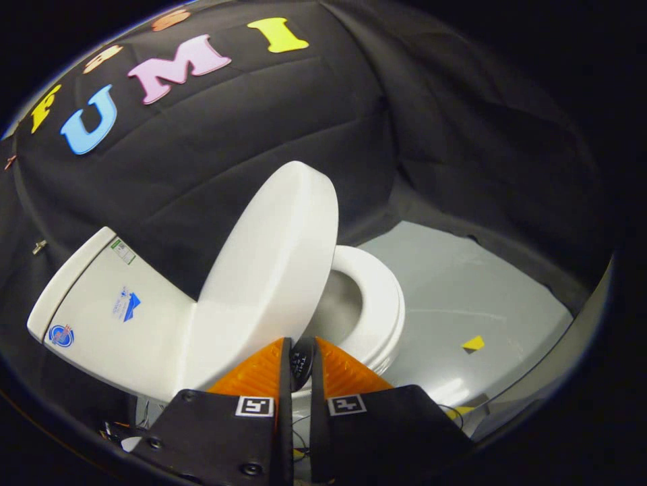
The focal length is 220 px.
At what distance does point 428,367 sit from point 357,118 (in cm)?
87.8

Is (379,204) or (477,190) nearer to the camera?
(477,190)

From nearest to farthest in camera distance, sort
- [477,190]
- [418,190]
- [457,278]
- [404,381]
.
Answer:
1. [404,381]
2. [457,278]
3. [477,190]
4. [418,190]

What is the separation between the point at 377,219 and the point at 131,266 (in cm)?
87.9

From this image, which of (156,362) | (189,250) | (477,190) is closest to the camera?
(156,362)

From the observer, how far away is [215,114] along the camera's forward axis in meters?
0.514

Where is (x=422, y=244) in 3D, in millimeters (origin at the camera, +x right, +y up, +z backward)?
(324, -1, -674)

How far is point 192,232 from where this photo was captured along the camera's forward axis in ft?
2.238

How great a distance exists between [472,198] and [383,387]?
78.3 cm

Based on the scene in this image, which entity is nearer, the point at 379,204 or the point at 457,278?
the point at 457,278

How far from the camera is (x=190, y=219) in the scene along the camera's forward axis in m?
0.657

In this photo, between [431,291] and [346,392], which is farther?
[431,291]

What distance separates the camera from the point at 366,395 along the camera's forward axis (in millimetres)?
66

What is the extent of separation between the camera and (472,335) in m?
0.370

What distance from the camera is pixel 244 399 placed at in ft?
0.193

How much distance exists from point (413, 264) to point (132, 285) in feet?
2.327

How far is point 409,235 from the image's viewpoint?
0.731 metres

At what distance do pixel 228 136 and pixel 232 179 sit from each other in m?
0.166

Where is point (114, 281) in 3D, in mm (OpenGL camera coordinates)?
(-364, -75, -252)

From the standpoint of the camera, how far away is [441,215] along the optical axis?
0.766 m

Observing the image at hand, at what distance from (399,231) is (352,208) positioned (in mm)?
215

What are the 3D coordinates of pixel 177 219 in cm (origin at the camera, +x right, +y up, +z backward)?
(-49.6, 10.1, -63.7)

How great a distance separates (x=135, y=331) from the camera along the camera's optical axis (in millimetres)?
240
